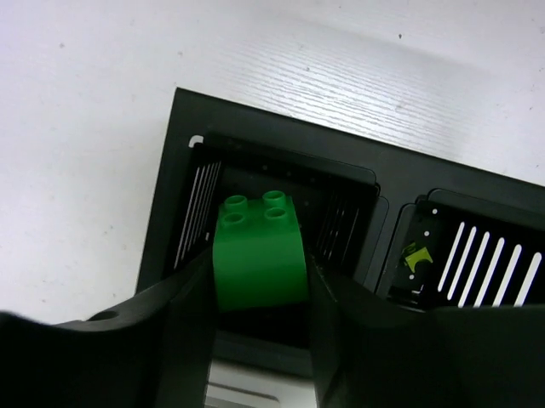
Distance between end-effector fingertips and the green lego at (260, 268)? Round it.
0.04 m
